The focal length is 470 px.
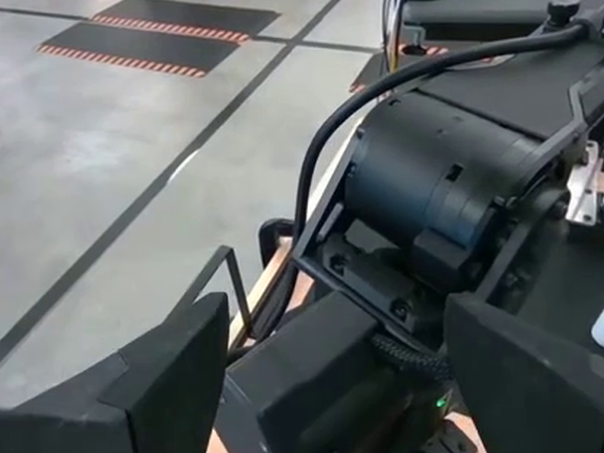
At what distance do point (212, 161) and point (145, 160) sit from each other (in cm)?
33.1

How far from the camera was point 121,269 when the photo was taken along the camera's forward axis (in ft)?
5.717

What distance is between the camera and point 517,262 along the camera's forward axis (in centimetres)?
14.9

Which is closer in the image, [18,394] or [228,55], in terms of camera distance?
[18,394]

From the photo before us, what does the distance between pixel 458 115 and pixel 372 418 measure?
11.0cm

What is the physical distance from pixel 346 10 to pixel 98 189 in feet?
6.931

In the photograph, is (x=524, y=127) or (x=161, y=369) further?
(x=524, y=127)

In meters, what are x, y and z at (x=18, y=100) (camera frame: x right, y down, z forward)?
(-1.662, -0.735, 2.717)

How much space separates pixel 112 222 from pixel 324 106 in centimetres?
118.8

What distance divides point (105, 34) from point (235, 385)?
3694 millimetres

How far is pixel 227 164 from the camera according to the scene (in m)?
2.148

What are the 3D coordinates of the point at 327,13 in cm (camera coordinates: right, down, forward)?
(17.4, -145.6, 322.5)

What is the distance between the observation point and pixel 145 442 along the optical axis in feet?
0.201

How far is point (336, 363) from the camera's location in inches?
6.18

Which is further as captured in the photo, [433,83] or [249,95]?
[249,95]

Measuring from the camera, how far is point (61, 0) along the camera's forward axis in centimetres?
380.0

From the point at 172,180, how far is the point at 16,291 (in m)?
0.753

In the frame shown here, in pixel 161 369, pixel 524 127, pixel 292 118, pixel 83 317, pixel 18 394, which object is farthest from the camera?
pixel 292 118

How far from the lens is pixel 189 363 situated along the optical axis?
77 mm

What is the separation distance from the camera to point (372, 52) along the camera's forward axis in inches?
109.52

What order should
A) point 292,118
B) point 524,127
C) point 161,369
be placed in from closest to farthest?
1. point 161,369
2. point 524,127
3. point 292,118

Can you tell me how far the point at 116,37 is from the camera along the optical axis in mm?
3231

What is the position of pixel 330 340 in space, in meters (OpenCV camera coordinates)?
(0.010, 0.039, 0.162)
